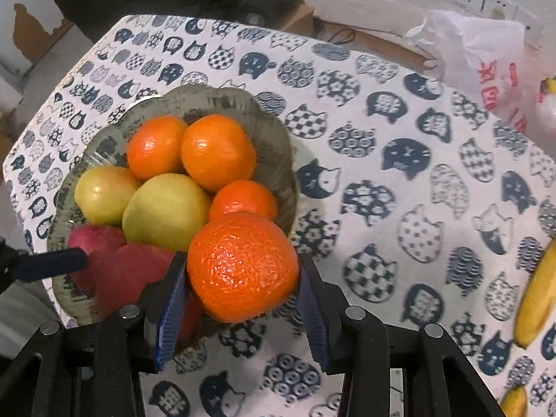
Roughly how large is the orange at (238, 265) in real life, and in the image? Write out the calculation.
Actual span ≈ 4.2 cm
Opposite edges: (192, 286), (291, 243)
Apparent span = sqrt((291 - 192)^2 + (286 - 243)^2) = 108 px
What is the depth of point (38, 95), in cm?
140.2
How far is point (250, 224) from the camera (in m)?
0.105
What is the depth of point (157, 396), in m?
0.171
